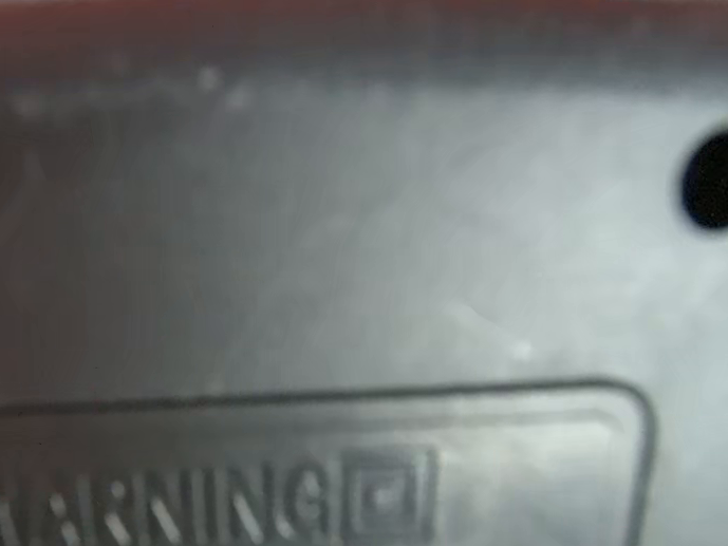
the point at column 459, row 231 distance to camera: 1.8 inches
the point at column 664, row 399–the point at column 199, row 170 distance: 1.2 inches
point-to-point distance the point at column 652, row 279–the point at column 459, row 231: 0.5 inches
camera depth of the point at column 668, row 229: 1.9 inches
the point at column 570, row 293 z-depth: 1.8 inches
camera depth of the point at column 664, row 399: 1.9 inches
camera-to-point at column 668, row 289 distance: 1.9 inches
